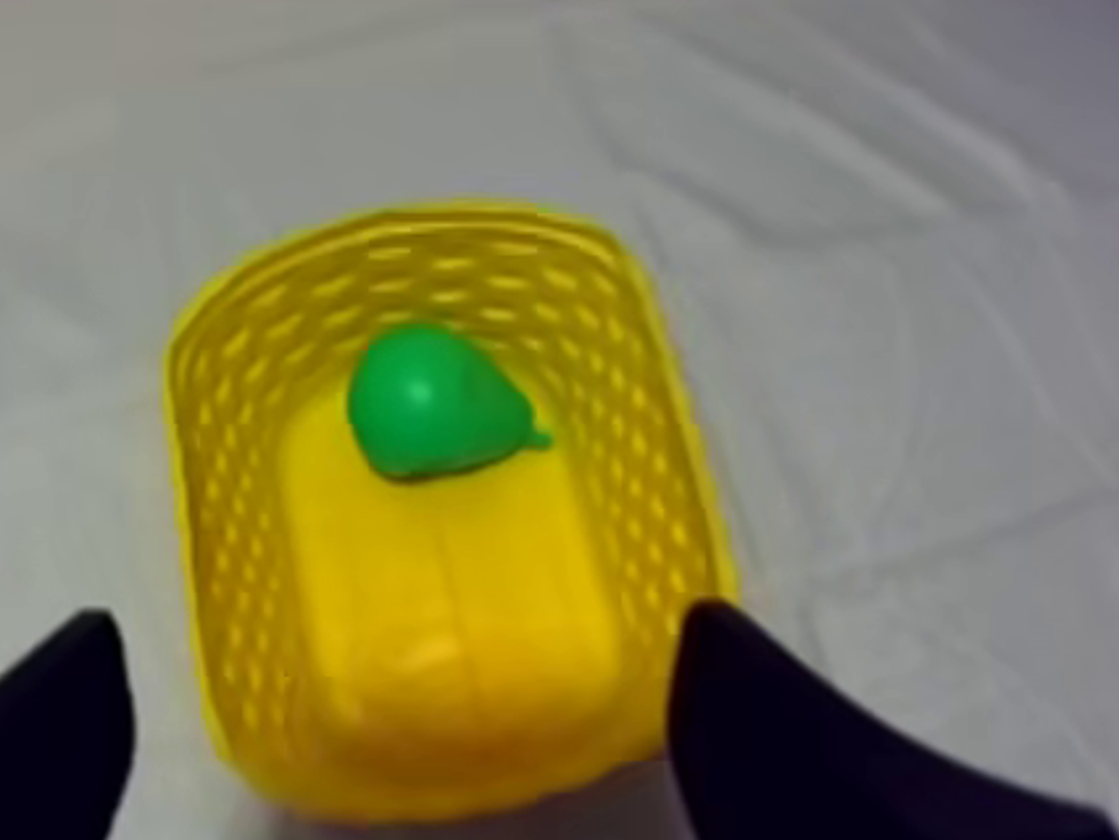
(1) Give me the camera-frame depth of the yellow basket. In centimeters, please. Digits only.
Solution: 41.6
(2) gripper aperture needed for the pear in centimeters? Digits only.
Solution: 6.5
